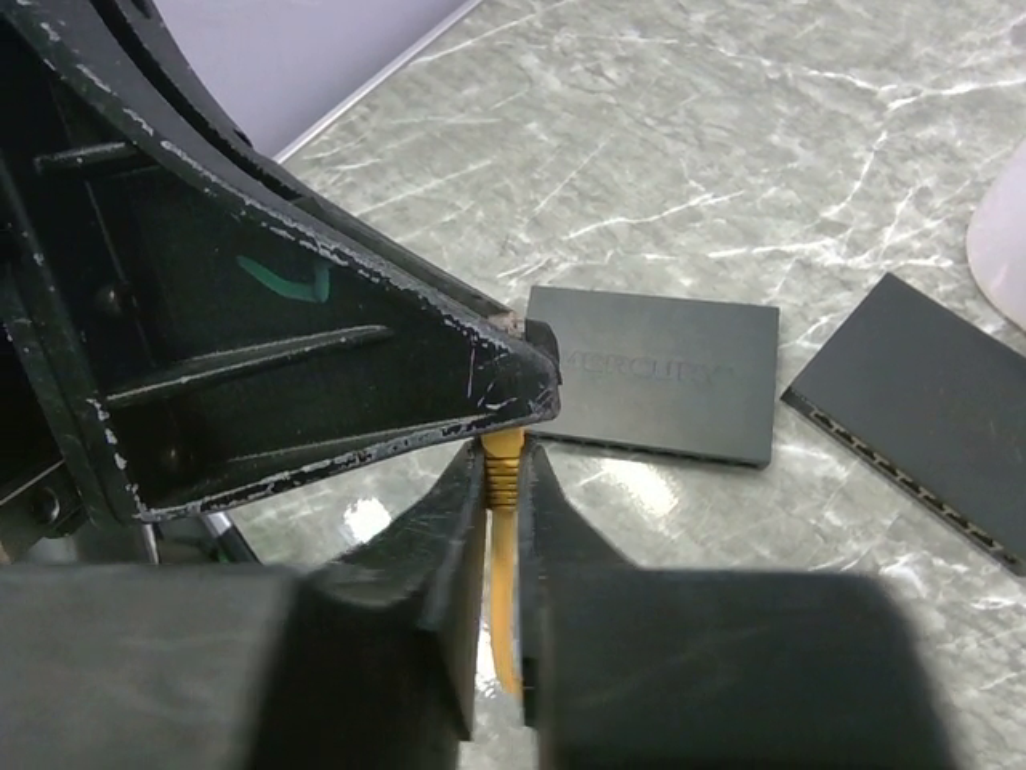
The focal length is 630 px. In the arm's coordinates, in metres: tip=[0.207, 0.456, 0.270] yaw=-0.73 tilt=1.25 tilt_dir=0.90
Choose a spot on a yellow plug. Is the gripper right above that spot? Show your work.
Yellow plug: pixel (504, 445)
Where the gripper would land: (502, 459)
Offset right in the image ≈ 0.004 m
Offset up in the image ≈ 0.000 m
Image right, in the arm's axes = (cos(yaw), sin(yaw)) = (cos(-0.73), sin(-0.73)) = (0.745, -0.667)
Image up, in the arm's axes = (-sin(yaw), cos(yaw)) = (0.667, 0.745)
Move = offset right * image right + offset up * image up = 0.004 * (0.745, -0.667) + 0.000 * (0.667, 0.745) = (0.003, -0.003) m
New position = tip + move = (0.207, 0.456) + (0.003, -0.003) = (0.210, 0.453) m
Length of the move = sqrt(0.003^2 + (-0.003)^2) = 0.004 m
Lined up (within 0.02 m)? 0.004 < 0.02, so yes
